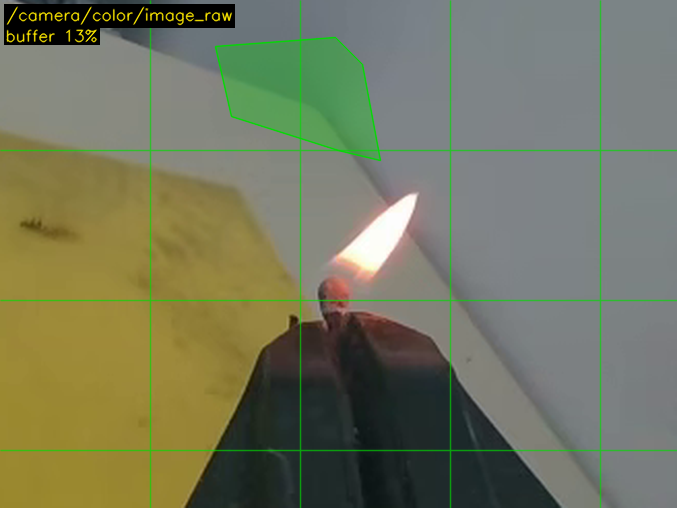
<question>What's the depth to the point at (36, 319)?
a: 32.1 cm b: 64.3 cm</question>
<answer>a: 32.1 cm</answer>
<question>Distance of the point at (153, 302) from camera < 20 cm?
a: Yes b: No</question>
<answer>b: No</answer>
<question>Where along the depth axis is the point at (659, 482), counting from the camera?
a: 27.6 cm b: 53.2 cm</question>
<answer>b: 53.2 cm</answer>
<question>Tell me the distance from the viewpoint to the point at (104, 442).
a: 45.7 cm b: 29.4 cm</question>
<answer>b: 29.4 cm</answer>
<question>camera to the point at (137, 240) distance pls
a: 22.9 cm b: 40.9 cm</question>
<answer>b: 40.9 cm</answer>
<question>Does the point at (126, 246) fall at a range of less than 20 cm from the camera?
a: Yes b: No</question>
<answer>b: No</answer>
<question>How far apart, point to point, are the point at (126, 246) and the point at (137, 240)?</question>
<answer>1.1 cm</answer>
